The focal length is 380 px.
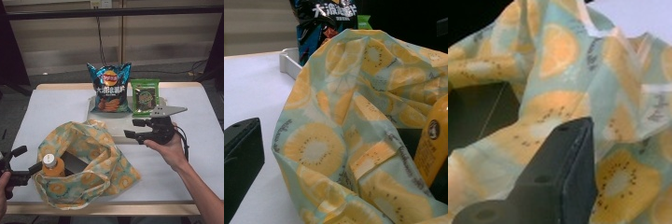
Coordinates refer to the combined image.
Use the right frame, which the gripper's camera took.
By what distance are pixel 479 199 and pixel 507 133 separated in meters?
0.029

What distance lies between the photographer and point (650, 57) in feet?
0.805

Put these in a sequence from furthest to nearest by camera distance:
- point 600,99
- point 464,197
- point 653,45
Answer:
point 653,45 → point 600,99 → point 464,197

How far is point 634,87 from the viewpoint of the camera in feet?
0.647

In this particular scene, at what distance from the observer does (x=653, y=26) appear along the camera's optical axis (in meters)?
0.430

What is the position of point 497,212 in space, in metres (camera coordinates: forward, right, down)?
(0.070, -0.011, 0.018)

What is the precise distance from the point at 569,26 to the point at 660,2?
30.3 centimetres

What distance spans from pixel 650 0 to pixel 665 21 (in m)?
0.068

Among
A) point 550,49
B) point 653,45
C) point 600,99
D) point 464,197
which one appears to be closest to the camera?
point 464,197

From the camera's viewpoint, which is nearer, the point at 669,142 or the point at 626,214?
the point at 626,214

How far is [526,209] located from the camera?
0.239 feet

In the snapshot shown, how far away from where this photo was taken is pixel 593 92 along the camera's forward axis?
0.571ft

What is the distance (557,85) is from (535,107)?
1.6 cm

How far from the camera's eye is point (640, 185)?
19.6 cm

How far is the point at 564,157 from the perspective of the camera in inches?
3.21

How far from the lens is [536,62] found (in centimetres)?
20.0

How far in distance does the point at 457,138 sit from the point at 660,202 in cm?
14.4

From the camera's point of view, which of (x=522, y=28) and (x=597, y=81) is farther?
(x=522, y=28)

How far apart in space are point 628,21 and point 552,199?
415 millimetres

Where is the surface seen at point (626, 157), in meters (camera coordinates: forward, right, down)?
(0.207, 0.037, 0.026)

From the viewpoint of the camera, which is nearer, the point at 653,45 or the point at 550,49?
the point at 550,49

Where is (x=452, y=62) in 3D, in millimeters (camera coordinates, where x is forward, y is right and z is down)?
(303, -76, -36)

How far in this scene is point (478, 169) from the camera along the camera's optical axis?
145mm
